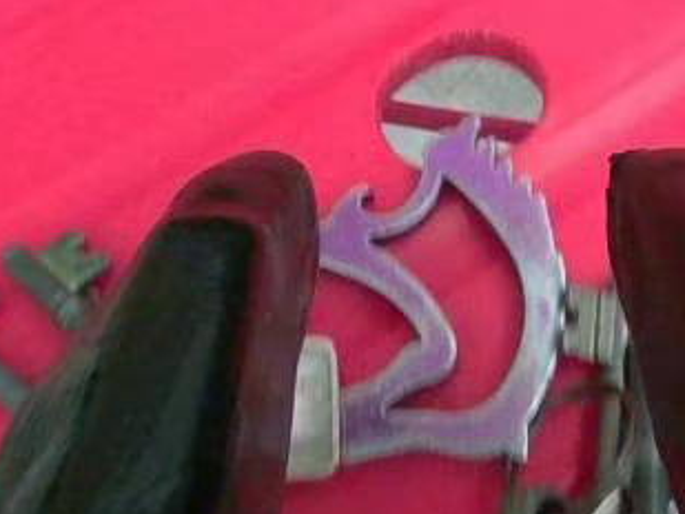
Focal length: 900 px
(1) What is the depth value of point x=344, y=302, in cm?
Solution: 15.2
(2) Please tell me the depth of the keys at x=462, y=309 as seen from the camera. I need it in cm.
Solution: 14.7
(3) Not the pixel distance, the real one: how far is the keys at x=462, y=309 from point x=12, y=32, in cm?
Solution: 10.6
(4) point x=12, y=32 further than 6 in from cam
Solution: yes
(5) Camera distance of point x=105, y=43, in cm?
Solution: 17.6
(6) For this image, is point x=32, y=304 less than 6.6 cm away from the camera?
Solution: no
